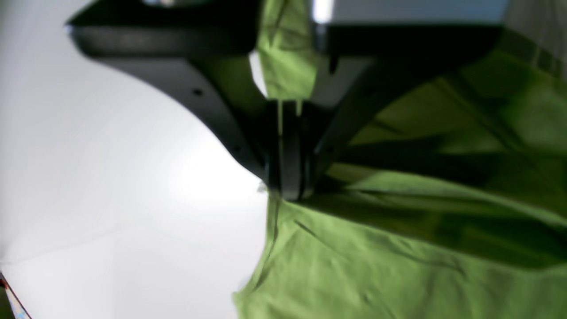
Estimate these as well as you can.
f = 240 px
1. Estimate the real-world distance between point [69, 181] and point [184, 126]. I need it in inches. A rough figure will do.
About 10 in
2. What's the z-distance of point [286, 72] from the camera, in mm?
About 183 mm
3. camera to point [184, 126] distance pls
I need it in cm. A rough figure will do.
About 23 cm
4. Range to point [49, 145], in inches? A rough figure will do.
About 14 in
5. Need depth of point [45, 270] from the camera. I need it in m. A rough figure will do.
About 0.43 m
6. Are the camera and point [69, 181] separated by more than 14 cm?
Yep
